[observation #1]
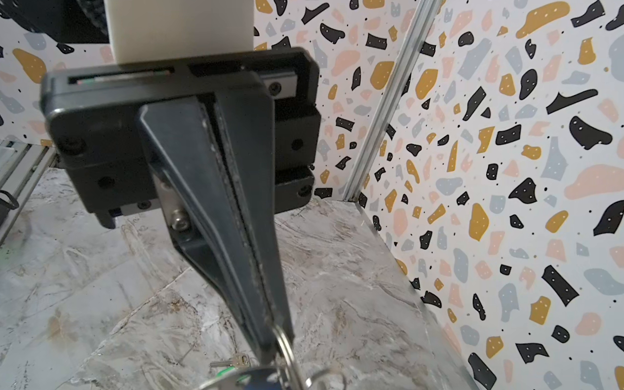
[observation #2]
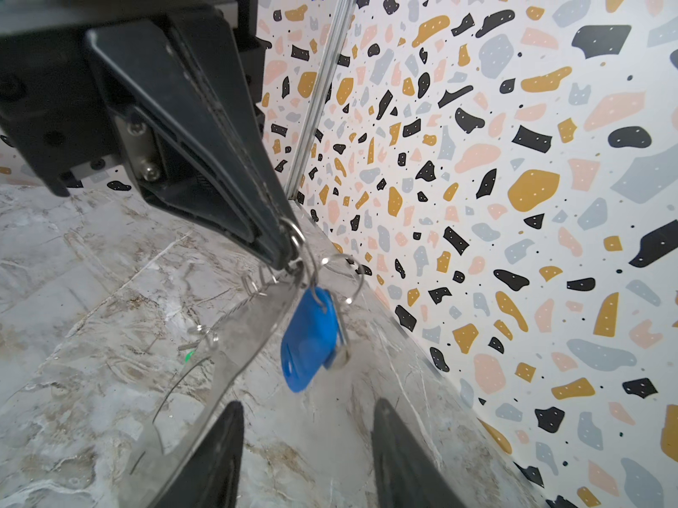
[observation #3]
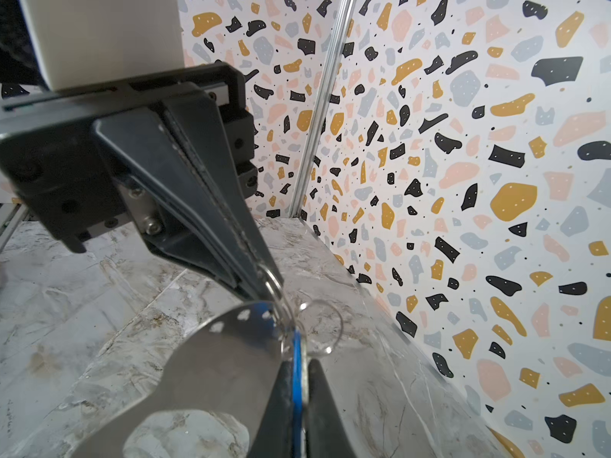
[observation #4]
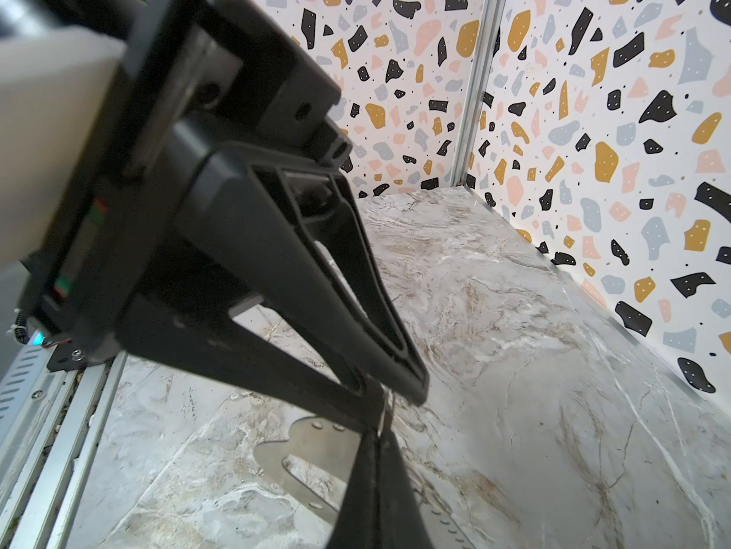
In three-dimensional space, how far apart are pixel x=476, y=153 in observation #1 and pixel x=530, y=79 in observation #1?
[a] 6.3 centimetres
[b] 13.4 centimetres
b
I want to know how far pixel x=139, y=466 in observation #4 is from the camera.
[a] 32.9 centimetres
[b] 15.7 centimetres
a
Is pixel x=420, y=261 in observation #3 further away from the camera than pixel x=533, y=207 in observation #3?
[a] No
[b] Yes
b
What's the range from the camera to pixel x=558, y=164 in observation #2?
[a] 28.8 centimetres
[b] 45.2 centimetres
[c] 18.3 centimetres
b
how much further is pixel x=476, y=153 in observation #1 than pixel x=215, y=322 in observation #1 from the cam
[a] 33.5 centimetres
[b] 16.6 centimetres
b
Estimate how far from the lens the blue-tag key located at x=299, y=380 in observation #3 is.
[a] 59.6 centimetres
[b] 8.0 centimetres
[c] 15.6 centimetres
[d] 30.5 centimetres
b
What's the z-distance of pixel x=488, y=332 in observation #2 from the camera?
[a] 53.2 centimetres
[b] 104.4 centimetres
a
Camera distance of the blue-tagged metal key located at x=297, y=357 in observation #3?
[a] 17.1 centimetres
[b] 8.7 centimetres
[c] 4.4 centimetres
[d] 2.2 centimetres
b
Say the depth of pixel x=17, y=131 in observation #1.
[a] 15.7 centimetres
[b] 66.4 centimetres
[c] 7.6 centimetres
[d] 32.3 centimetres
b
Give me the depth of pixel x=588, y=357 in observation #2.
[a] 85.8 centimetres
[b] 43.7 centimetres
b
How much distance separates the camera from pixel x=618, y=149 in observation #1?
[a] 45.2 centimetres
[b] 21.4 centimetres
a
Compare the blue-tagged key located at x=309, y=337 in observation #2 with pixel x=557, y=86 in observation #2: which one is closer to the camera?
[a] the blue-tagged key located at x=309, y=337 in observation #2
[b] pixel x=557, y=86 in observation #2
a
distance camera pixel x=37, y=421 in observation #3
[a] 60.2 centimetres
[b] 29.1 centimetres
b
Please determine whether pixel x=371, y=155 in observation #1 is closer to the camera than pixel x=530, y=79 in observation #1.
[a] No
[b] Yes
a
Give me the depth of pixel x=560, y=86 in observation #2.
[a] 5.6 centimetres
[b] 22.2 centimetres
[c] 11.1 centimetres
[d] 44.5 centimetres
d
